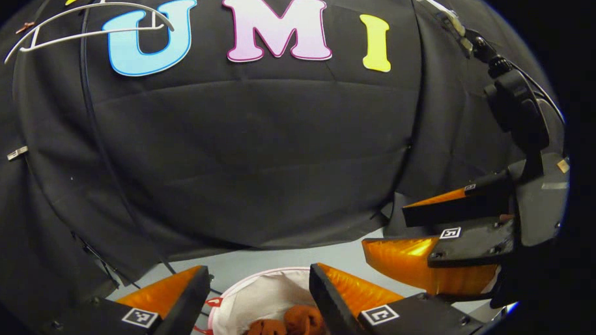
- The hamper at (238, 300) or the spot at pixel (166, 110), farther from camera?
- the spot at pixel (166, 110)
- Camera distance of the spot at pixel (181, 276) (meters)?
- roughly 0.110 m
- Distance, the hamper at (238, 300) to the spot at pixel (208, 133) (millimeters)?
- roughly 545 mm
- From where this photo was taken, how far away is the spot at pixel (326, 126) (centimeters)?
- roughly 70.5 cm
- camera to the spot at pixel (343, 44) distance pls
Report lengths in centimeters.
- roughly 58.4 cm
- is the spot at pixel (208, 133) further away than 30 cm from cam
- yes
